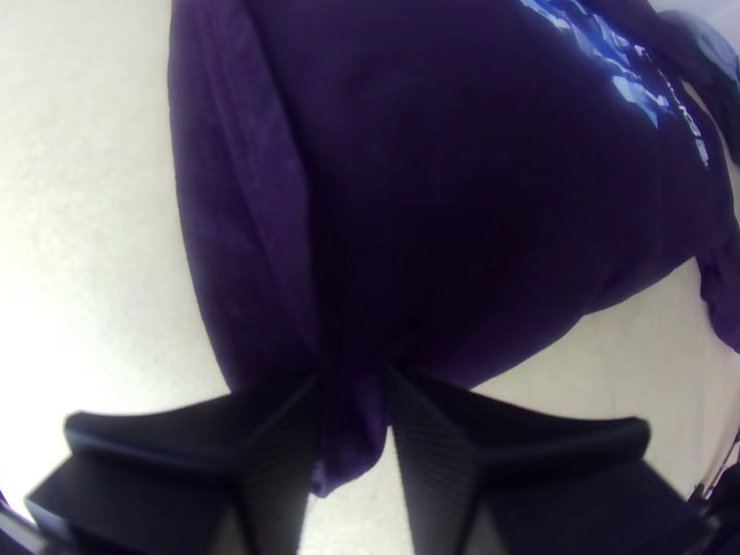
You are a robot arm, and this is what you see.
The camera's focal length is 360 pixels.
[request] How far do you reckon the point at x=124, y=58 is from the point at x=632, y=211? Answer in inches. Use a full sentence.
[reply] The actual distance between the point at x=124, y=58 and the point at x=632, y=211 is close to 11.9 inches.
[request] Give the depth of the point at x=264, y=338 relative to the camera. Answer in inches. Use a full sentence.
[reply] Measured from the camera, the point at x=264, y=338 is 4.5 inches away.
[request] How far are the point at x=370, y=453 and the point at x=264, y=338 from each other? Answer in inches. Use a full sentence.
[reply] Between the point at x=370, y=453 and the point at x=264, y=338, the distance is 2.2 inches.
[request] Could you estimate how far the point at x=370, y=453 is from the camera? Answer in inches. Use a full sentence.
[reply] Along the camera's viewing axis, the point at x=370, y=453 is 4.6 inches out.
